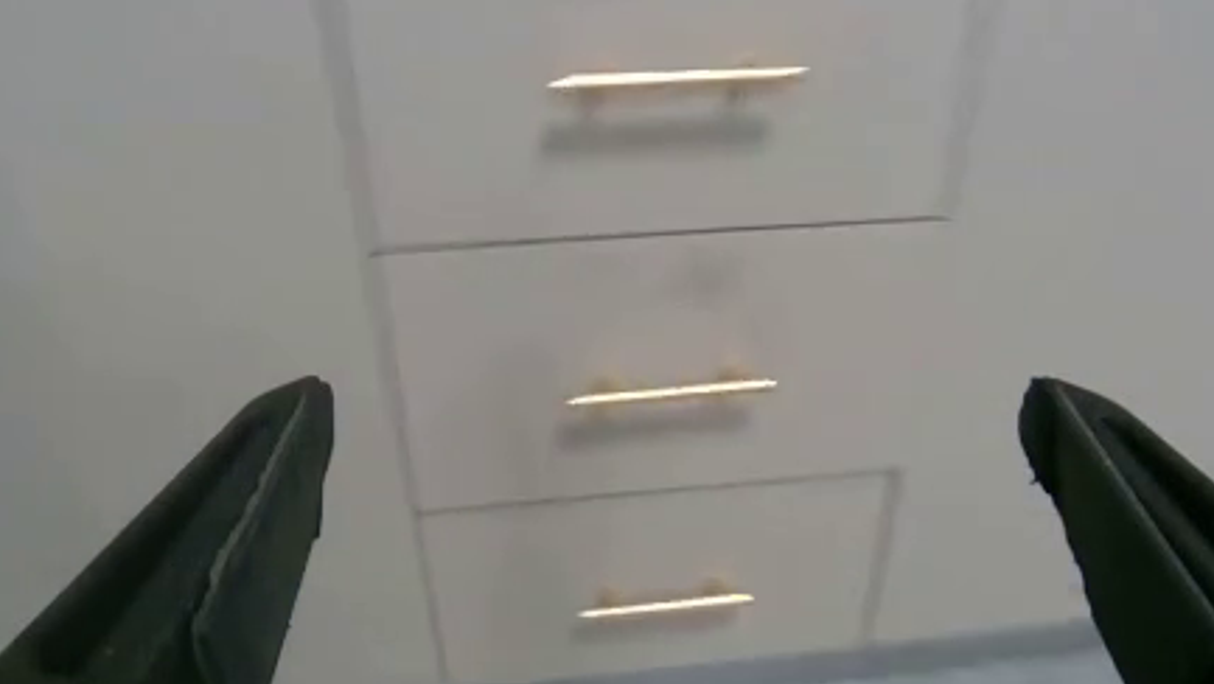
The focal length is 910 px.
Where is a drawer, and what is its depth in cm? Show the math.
Location: (497, 7)
Edge pixels: (359, 87), (954, 75)
Size in pixels = sqrt((954 - 359)^2 + (87 - 75)^2) = 595 px
Real size: about 37.3 cm
Depth = focal length * real size / size in pixels = 910 * 37.3 / 595 = 57.0 cm
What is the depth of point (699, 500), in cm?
73.2
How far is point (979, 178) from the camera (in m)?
0.619
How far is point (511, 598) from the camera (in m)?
0.764
